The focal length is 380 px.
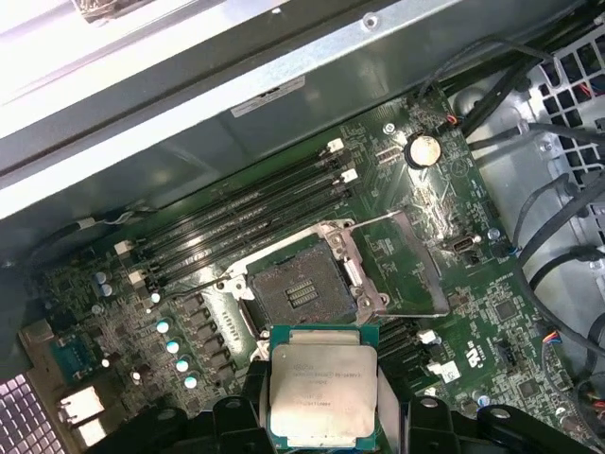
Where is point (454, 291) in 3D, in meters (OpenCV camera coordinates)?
(0.105, 0.041, 0.256)

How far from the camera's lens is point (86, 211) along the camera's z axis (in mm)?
190

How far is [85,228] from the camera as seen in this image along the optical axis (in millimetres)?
211

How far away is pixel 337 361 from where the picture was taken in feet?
0.50

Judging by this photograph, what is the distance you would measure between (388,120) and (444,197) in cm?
6.4

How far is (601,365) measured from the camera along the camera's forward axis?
0.26m

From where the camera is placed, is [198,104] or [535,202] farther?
[535,202]

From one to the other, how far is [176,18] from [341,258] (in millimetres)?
209

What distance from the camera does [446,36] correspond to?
16.4 centimetres

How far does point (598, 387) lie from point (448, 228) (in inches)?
6.24

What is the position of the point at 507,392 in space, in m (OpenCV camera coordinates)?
(0.145, 0.113, 0.260)

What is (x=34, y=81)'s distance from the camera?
26.3 cm

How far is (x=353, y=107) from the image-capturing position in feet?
0.73

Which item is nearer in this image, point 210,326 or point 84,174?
point 84,174

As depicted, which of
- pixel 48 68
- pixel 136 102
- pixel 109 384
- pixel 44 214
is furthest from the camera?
pixel 48 68

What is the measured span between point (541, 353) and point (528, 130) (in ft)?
0.52

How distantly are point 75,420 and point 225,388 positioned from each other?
0.299 ft

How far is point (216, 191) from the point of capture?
0.25 meters

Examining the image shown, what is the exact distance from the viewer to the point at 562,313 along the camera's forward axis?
0.27 meters

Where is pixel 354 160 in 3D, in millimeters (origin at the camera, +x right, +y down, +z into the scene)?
(36, -48, 251)

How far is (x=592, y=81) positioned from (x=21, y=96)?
373 millimetres

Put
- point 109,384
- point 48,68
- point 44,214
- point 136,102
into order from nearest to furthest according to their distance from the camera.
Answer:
point 136,102 → point 44,214 → point 109,384 → point 48,68
